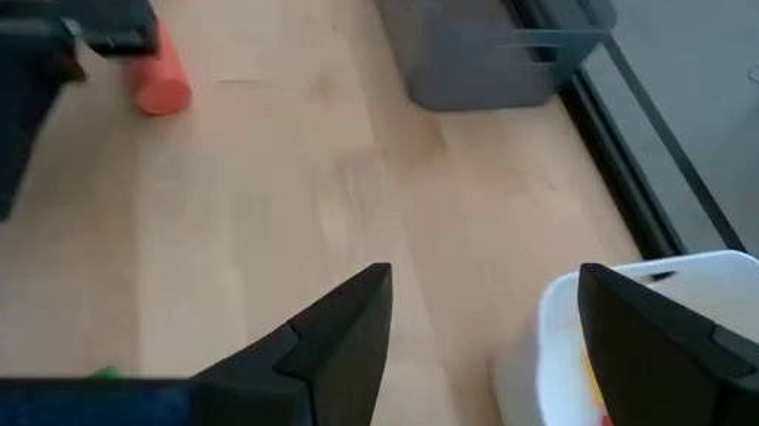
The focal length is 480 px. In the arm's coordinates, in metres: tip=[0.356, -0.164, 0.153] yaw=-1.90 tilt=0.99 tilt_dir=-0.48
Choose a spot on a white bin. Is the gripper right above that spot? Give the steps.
White bin: at (722, 283)
Spot straight below the gripper: (392, 416)
Error right in the image: about 0.161 m
Error up in the image: about 0.059 m
Image right, in the arm's axes = (cos(yaw), sin(yaw)) = (cos(-1.90), sin(-1.90)) = (-0.323, -0.946)
Image up, in the arm's axes = (-sin(yaw), cos(yaw)) = (0.946, -0.323)
Move = error right * image right + error up * image up = 0.161 * (-0.323, -0.946) + 0.059 * (0.946, -0.323) = (0.004, -0.171) m
Goal = tip + move = (0.356, -0.164) + (0.004, -0.171) = (0.360, -0.335) m
Distance to move = sqrt(0.004^2 + (-0.171)^2) = 0.171 m
Lined up (within 0.02 m)? 0.171 >= 0.02, so no
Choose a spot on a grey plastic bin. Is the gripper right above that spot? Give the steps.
Grey plastic bin: at (483, 58)
Spot straight below the gripper: (392, 416)
Error right in the image: about 0.035 m
Error up in the image: about 0.200 m
Image right, in the arm's axes = (cos(yaw), sin(yaw)) = (cos(-1.90), sin(-1.90)) = (-0.323, -0.946)
Image up, in the arm's axes = (-sin(yaw), cos(yaw)) = (0.946, -0.323)
Move = error right * image right + error up * image up = 0.035 * (-0.323, -0.946) + 0.200 * (0.946, -0.323) = (0.178, -0.098) m
Goal = tip + move = (0.356, -0.164) + (0.178, -0.098) = (0.534, -0.262) m
Distance to move = sqrt(0.178^2 + (-0.098)^2) = 0.203 m
Lined up (within 0.02 m)? 0.203 >= 0.02, so no
